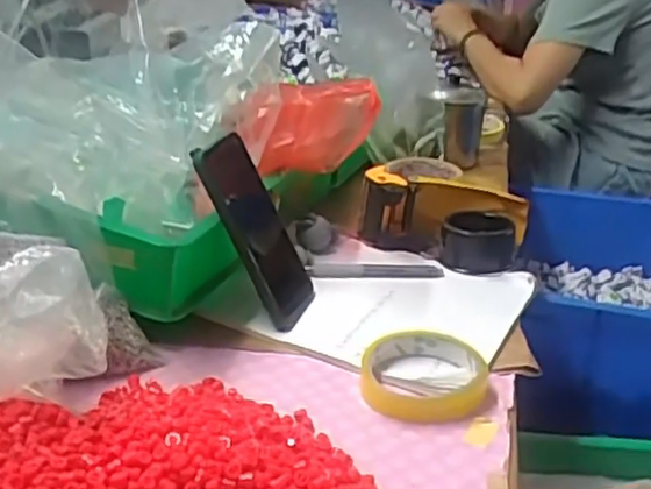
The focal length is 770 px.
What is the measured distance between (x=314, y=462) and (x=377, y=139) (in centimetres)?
60.1

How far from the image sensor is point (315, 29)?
1.76 metres

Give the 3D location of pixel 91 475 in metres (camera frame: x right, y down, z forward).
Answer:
(-0.138, 0.136, 0.447)

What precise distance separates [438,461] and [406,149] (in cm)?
61.6

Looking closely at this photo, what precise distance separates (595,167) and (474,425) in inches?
46.59

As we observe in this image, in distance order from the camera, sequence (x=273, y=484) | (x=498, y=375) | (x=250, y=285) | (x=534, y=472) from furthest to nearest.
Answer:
(x=534, y=472) → (x=250, y=285) → (x=498, y=375) → (x=273, y=484)

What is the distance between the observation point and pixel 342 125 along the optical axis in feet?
2.48

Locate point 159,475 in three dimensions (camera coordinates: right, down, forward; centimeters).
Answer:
(-9.9, 13.8, 45.3)

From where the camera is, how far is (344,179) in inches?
40.63

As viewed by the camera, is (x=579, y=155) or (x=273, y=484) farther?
(x=579, y=155)

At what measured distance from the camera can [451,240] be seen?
790 mm

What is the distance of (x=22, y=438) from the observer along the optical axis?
1.660 feet

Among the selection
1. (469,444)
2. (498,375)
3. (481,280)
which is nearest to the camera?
(469,444)

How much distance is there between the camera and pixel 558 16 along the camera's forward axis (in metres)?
1.57

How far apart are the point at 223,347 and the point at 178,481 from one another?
207 mm

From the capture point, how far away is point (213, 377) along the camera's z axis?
0.59 metres

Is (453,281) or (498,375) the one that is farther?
(453,281)

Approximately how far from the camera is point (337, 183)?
1.01m

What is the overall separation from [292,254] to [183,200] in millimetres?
183

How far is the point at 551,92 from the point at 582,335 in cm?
69.9

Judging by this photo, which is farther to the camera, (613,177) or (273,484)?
(613,177)

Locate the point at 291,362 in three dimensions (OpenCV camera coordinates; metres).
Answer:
(-0.028, 0.097, 0.632)

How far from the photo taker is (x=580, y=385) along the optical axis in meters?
1.10
